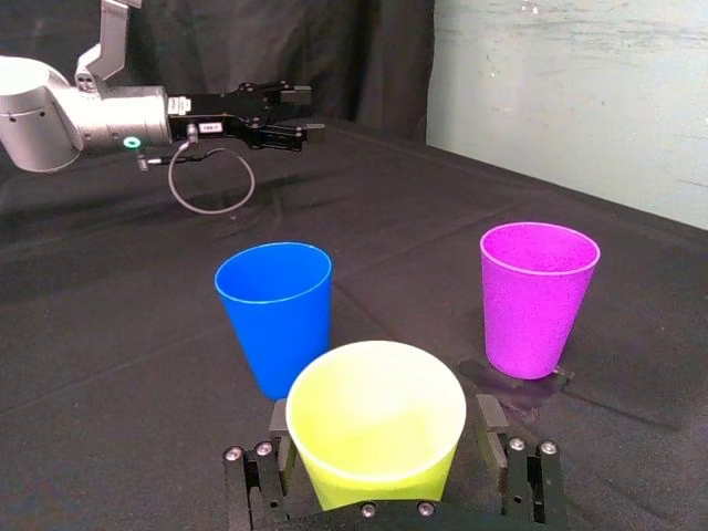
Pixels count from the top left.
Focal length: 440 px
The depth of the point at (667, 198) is 67.0 centimetres.
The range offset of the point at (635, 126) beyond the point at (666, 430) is 44.6 centimetres.
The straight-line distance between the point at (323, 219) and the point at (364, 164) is 19.0 centimetres.
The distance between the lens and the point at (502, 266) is 22.8 centimetres.
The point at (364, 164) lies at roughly 63.9 centimetres from the camera.
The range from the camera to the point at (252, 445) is 23.9 centimetres.
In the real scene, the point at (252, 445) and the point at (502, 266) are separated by 16.7 centimetres, point to point.
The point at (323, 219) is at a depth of 48.4 centimetres.
